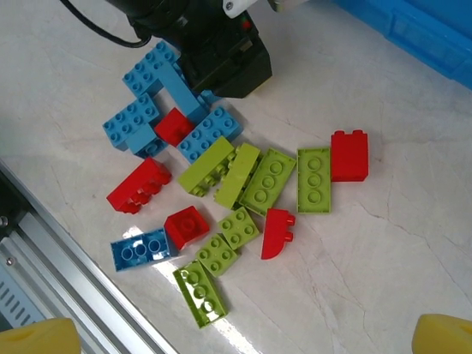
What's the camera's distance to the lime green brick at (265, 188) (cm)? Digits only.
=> 33.2
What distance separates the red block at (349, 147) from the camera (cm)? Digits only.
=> 30.0
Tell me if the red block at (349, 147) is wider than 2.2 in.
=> no
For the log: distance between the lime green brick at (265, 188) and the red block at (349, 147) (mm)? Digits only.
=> 86
